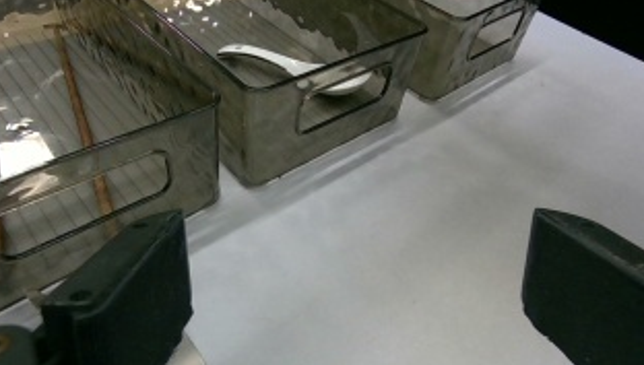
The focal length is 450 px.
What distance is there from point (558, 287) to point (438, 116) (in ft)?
0.998

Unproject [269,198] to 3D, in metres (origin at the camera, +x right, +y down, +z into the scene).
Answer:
(-0.034, 0.011, 0.286)

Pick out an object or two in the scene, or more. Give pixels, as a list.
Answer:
- white spoon [292,64]

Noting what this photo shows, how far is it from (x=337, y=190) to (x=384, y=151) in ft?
0.192

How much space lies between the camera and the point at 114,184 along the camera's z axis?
0.898 ft

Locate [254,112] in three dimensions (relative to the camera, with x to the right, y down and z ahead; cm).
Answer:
(-3.7, -3.8, 24.6)

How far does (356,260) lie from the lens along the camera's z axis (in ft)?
0.859

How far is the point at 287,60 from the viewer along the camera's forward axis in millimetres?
377

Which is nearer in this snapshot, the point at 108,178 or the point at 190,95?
the point at 190,95

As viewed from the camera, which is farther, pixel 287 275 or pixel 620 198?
pixel 620 198

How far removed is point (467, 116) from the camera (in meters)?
0.384

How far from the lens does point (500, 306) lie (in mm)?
253

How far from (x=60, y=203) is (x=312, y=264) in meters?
0.151

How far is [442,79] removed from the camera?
1.232 ft

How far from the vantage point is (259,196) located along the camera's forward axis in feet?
0.939

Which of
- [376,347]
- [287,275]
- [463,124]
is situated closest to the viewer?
[376,347]

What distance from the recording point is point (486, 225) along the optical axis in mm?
296

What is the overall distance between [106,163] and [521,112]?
1.125 feet
